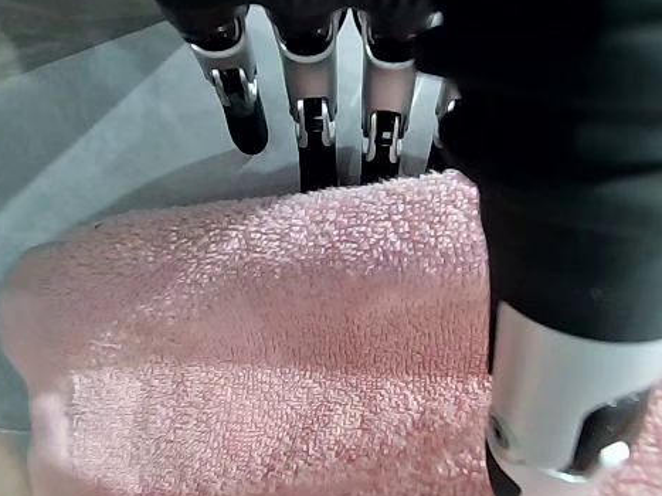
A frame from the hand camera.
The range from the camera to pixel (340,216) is 6 inches.
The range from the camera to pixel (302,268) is 6 inches.
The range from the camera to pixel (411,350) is 6 inches.
